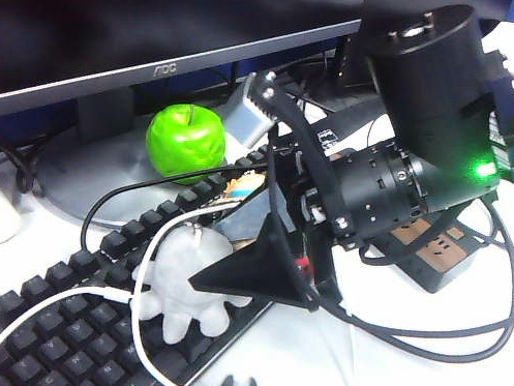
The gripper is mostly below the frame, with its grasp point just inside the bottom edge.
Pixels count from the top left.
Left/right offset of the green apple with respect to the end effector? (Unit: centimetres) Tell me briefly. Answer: Around 9.4 centimetres to the left.
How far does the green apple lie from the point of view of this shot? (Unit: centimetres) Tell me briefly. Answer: I'd estimate 46.0 centimetres.
